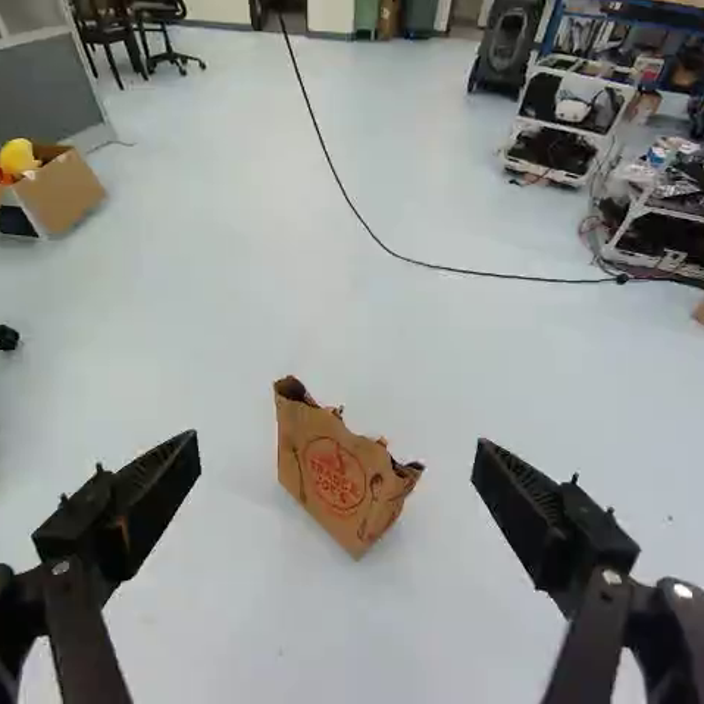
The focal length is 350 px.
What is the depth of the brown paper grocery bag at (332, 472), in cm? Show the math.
Actual size ≈ 32.1 cm
Edges: (278, 435), (395, 516)
Size in pixels = √((395 - 278)² + (516 - 435)²) = 142 px
Depth = focal length · actual size / size in pixels = 350 · 32.1 / 142 = 79.1 cm
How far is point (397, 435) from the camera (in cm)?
109.5
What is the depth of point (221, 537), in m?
0.899
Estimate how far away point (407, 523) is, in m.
0.932
